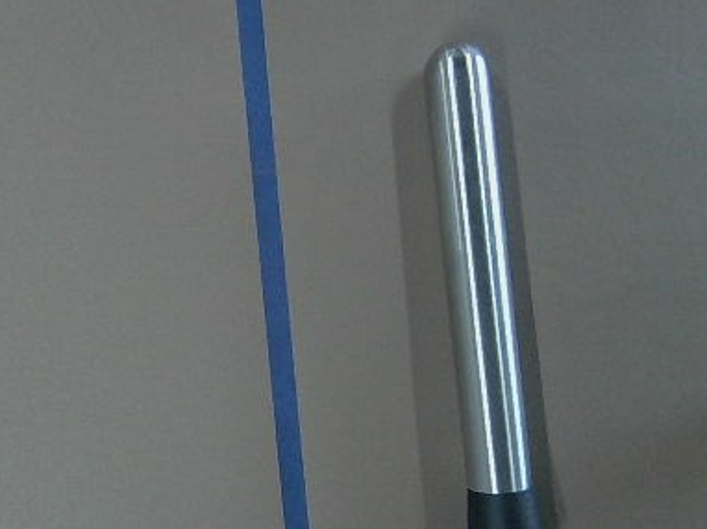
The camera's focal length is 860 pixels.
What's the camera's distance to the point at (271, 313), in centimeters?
34.3 cm.

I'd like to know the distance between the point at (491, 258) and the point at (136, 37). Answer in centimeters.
16.3 cm.

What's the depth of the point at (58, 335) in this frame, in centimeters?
33.2 cm.

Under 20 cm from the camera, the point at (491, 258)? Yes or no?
No.

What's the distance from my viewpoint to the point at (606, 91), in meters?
0.363 m.

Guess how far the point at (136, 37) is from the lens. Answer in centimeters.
33.8 cm.

